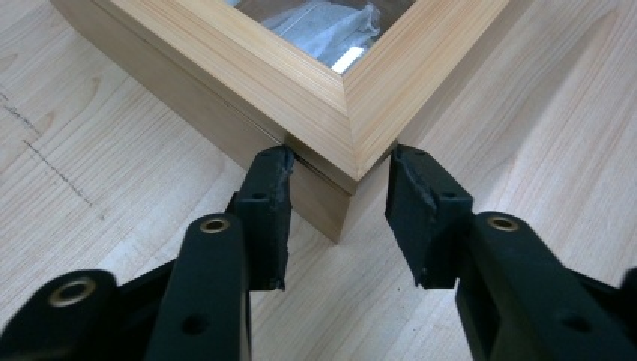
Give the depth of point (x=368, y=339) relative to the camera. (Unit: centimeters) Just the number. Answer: 14.8
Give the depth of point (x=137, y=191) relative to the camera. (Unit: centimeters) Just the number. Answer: 17.5
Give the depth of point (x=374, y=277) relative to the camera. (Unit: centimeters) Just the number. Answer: 15.8
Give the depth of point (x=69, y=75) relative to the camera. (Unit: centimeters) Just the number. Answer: 20.4
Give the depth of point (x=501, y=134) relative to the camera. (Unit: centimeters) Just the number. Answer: 18.6
